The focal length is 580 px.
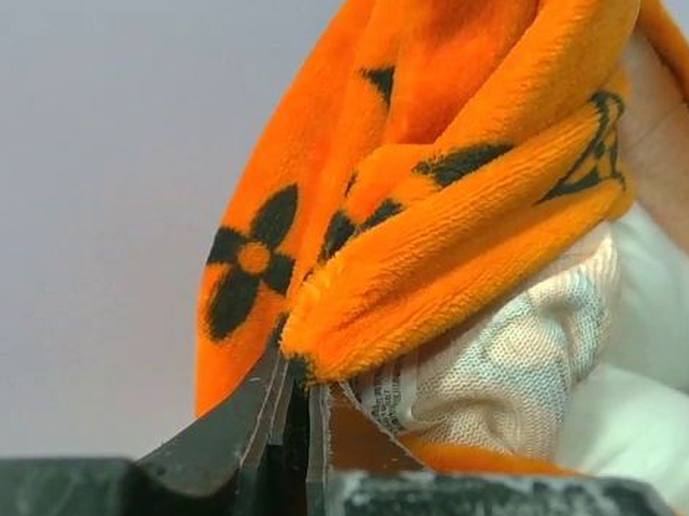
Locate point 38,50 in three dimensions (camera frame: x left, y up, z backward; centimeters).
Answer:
(25.5, 17.3, -47.2)

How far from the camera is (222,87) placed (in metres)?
0.600

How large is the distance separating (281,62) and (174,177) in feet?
0.602

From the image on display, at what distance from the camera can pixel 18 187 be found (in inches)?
18.77

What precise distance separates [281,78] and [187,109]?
12.7 centimetres

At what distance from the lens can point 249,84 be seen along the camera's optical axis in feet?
2.045

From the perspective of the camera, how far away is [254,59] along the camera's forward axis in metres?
0.622

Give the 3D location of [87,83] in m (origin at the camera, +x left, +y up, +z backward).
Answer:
(0.228, 0.155, -0.504)

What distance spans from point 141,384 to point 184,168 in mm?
235

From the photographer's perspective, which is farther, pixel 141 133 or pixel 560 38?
pixel 141 133

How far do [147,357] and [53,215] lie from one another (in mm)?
181

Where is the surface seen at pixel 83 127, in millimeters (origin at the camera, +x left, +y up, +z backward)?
(235, 118, -508)

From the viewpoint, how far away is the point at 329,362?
0.126 meters

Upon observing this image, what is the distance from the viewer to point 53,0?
1.552 feet

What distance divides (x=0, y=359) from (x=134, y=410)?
15.6 centimetres

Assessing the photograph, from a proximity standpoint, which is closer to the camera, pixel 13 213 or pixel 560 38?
pixel 560 38

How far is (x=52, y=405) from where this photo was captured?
1.735 ft

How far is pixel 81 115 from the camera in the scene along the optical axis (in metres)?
0.506

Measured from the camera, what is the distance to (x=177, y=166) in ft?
1.901

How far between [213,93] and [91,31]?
0.432ft
